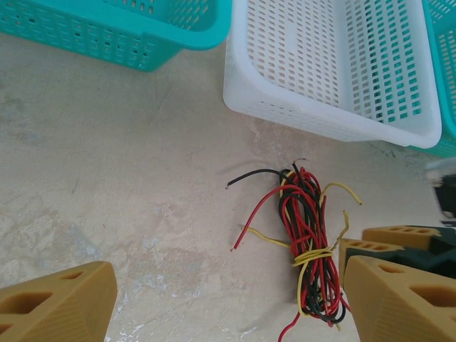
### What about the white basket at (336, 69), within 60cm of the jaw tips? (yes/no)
yes

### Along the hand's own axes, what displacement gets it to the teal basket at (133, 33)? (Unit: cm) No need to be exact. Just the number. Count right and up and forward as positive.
(-6, 7, 13)

